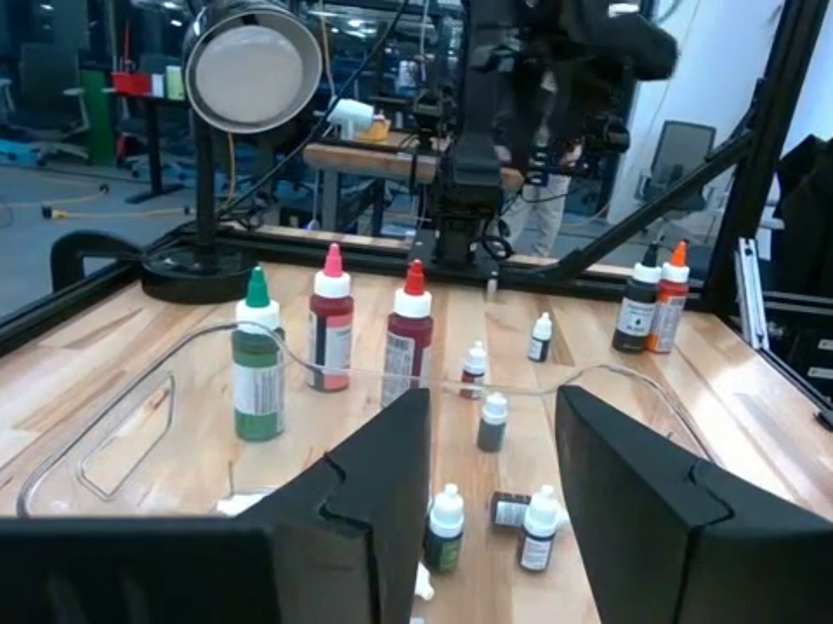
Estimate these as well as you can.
Teleop here, how wide is the green bottle so I can set the jaws, in centimeters?
Around 3.2 cm.
What's the depth to the white cap at (x=448, y=517), in centimeters?
Around 29.5 cm.
what length is the green bottle
(in centimeters)
Around 12.3 cm.
i need the depth for the green bottle
(in centimeters)
Around 37.0 cm.
